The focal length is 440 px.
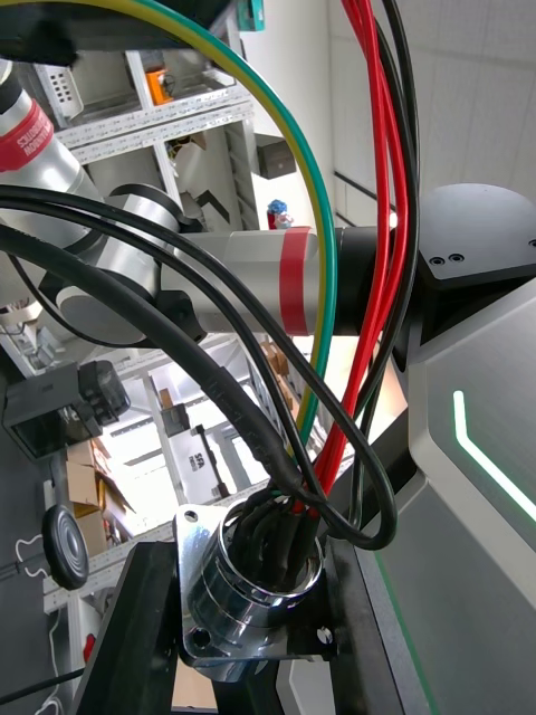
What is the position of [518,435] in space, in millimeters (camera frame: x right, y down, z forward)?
(92, 29, 157)

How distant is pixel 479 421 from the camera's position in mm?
167

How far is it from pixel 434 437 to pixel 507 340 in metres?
0.05

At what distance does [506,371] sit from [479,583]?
79 mm

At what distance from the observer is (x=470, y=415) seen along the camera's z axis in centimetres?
17.0

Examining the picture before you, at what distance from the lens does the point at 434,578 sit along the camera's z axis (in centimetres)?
15.6

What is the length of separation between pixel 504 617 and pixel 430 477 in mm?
50

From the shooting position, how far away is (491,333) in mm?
186

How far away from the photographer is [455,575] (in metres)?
0.15

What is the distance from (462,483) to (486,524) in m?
0.01

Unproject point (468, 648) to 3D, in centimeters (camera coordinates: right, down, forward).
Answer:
(6.6, 9.5, 14.1)

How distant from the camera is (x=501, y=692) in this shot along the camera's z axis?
5.18 inches

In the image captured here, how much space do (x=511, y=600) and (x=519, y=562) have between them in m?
0.01

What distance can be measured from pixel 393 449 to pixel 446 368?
47 mm

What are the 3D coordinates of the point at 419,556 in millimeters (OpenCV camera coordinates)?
(58, 75, 162)

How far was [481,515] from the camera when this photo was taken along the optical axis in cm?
15.0

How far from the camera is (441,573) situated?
0.509 ft

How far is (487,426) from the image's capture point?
0.16 m
